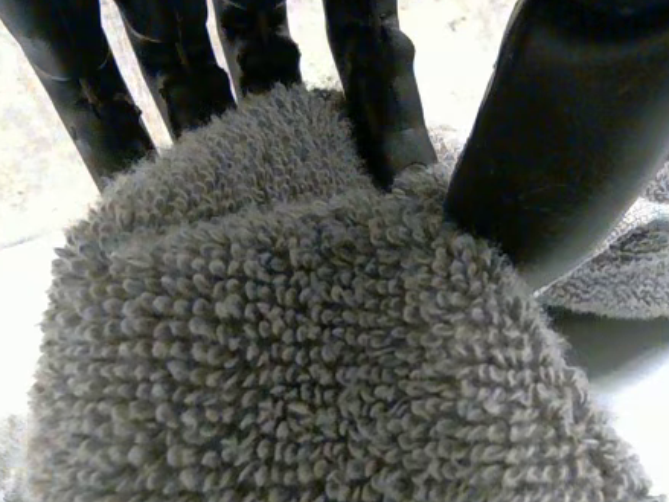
Between pixel column 26, row 279 and pixel column 462, row 5, the one that lies farther from the camera is pixel column 462, row 5.
Checking pixel column 14, row 89 against pixel column 464, row 38, the farther from the camera turns out to be pixel column 464, row 38.
Seen from the camera, pixel column 61, row 136 lies at a depth of 61 centimeters.
